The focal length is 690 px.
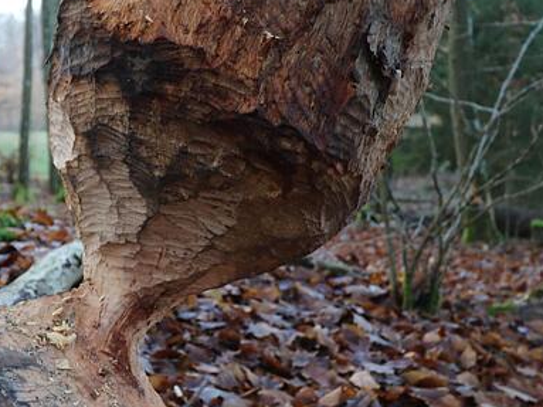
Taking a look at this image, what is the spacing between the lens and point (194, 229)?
148cm

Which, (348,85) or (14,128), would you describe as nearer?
(348,85)

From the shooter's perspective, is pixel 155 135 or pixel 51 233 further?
pixel 51 233

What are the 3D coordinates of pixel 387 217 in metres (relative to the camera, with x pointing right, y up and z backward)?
(0.77, -0.10, -4.84)

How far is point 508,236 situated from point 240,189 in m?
11.8

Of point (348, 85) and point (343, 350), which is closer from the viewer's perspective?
point (348, 85)

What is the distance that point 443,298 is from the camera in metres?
5.64

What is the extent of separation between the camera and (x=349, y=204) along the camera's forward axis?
1486mm

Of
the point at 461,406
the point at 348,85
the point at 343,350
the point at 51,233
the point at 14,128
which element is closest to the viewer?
the point at 348,85

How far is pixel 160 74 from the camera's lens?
1.24 m

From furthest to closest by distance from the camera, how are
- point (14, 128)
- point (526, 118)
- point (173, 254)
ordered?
point (14, 128) → point (526, 118) → point (173, 254)

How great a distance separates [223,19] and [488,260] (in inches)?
354

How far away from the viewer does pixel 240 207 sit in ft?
4.65

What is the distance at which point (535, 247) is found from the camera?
39.1 feet

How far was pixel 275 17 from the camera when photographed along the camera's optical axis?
4.04 feet

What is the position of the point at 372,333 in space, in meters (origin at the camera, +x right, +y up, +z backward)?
(0.56, -0.75, -4.08)

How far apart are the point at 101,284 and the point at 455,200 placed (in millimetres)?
3879

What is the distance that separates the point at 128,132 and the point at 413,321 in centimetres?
374

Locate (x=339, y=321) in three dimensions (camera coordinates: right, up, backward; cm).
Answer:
(40, -71, -424)

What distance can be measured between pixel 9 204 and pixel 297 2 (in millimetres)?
8971

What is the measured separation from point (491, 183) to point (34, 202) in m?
8.11

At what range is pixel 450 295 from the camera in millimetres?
6035

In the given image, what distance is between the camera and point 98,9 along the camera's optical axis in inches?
49.7
